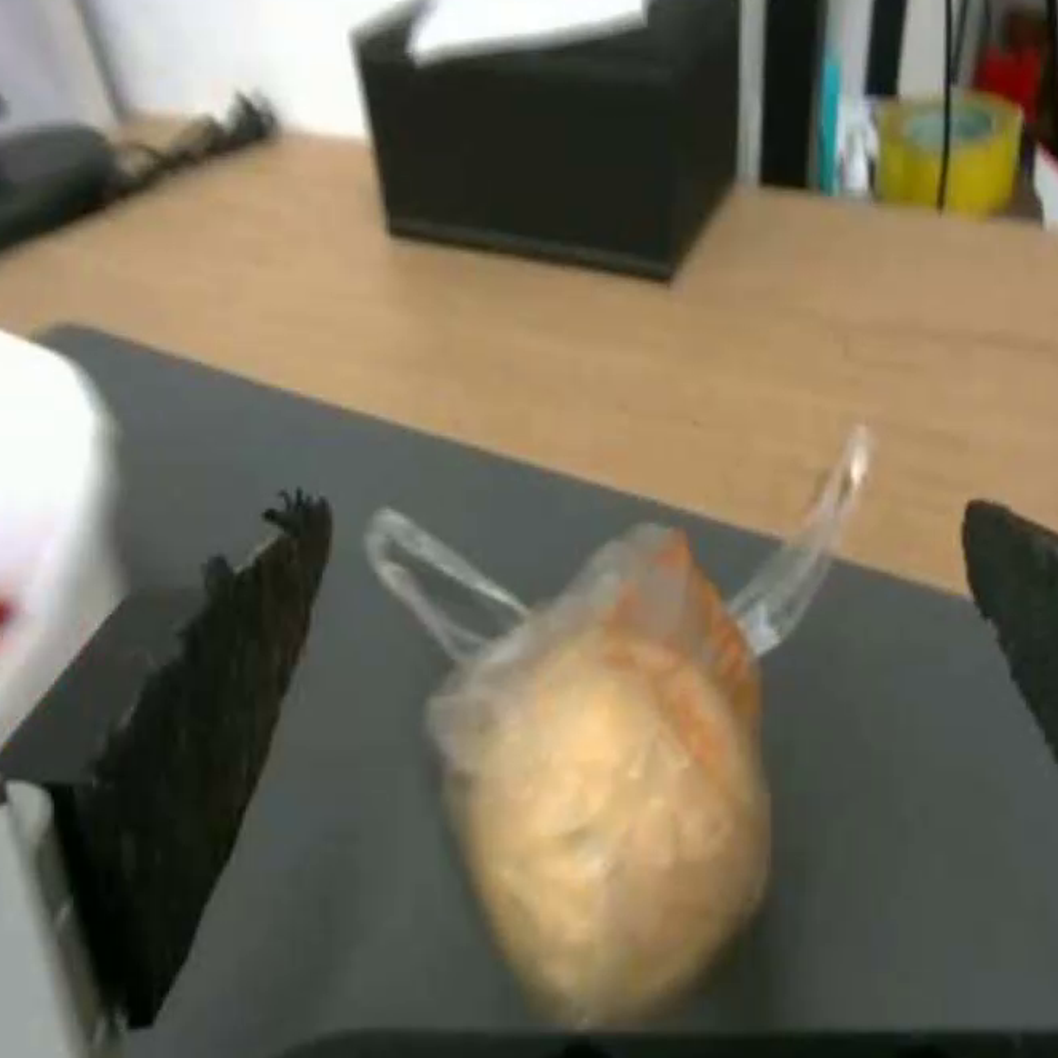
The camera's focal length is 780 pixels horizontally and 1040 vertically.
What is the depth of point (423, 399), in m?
0.384
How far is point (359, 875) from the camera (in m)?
0.228
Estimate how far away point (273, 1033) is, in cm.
20.1
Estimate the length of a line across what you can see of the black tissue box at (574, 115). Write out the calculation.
True span: about 23.2 cm
Opposite edges: (366, 115), (738, 115)
Span in the image = 738 - 366 = 372 px
